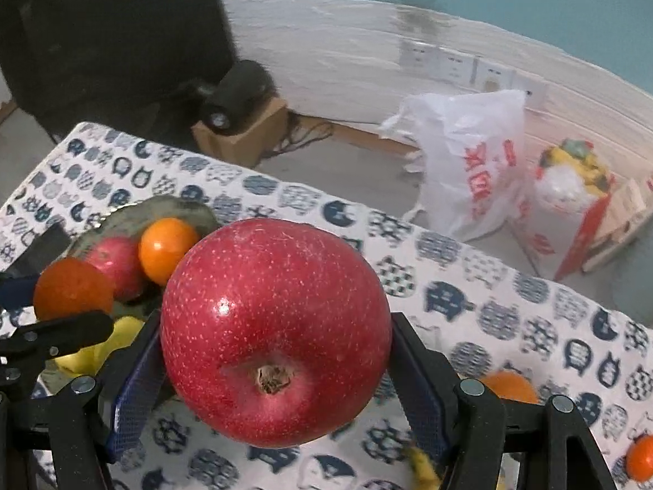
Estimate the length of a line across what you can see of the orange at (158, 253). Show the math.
Physical span ≈ 6.1 cm
Edge pixels: (144, 272), (182, 221)
Apparent span = √((182 - 144)² + (272 - 221)²) = 64 px
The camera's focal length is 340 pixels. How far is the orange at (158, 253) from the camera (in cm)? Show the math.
Distance from the camera = focal length × physical span / apparent span = 340 × 6.1 / 64 = 32.4 cm
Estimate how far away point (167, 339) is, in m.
0.08
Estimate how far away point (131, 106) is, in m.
0.74
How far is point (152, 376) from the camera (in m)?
0.09
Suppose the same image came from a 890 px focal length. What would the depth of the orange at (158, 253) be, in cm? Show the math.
Distance from the camera = focal length × physical span / apparent span = 890 × 6.1 / 64 = 84.8 cm
